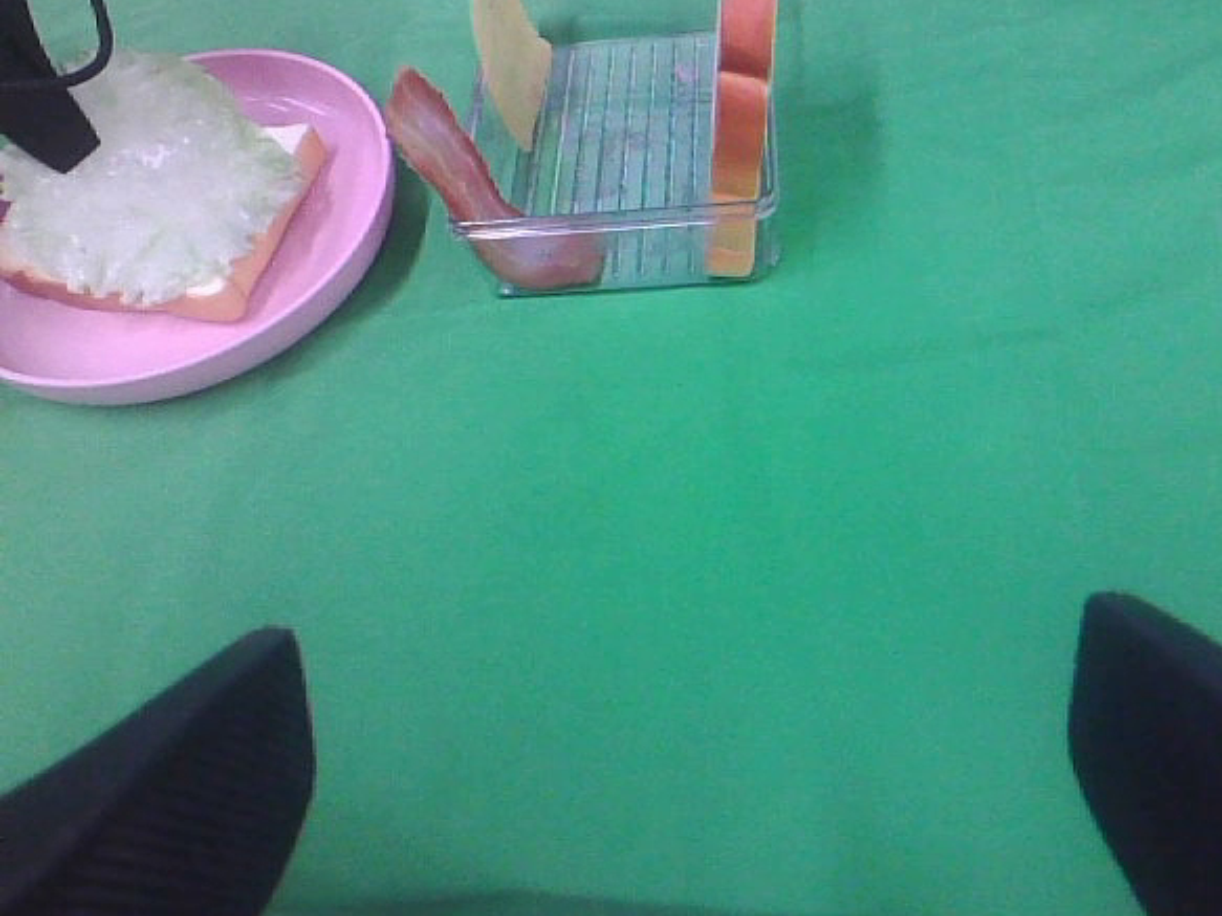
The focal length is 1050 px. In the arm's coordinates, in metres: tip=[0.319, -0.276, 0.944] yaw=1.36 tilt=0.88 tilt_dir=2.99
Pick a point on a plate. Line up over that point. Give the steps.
Plate: pixel (68, 355)
Where the gripper would land: (702, 881)
Offset right in the image ≈ -0.263 m
Offset up in the image ≈ 0.210 m
Image right, in the arm's axes = (cos(yaw), sin(yaw)) = (cos(1.36), sin(1.36)) = (0.209, 0.978)
Image up, in the arm's axes = (-sin(yaw), cos(yaw)) = (-0.978, 0.209)
Move = offset right × image right + offset up × image up = -0.263 × (0.209, 0.978) + 0.210 × (-0.978, 0.209) = (-0.260, -0.213) m
Goal = tip + move = (0.319, -0.276) + (-0.260, -0.213) = (0.059, -0.489) m
Length of the move = √((-0.260)² + (-0.213)²) = 0.336 m
Lined up already (within 0.02 m)? 0.336 ≥ 0.02, so no
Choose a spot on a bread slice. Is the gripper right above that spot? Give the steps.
Bread slice: pixel (216, 302)
Where the gripper would land: (702, 881)
Offset right in the image ≈ -0.198 m
Offset up in the image ≈ 0.226 m
Image right, in the arm's axes = (cos(yaw), sin(yaw)) = (cos(1.36), sin(1.36)) = (0.209, 0.978)
Image up, in the arm's axes = (-sin(yaw), cos(yaw)) = (-0.978, 0.209)
Move = offset right × image right + offset up × image up = -0.198 × (0.209, 0.978) + 0.226 × (-0.978, 0.209) = (-0.262, -0.146) m
Goal = tip + move = (0.319, -0.276) + (-0.262, -0.146) = (0.057, -0.422) m
Length of the move = √((-0.262)² + (-0.146)²) = 0.300 m
Lined up (within 0.02 m)? 0.300 ≥ 0.02, so no
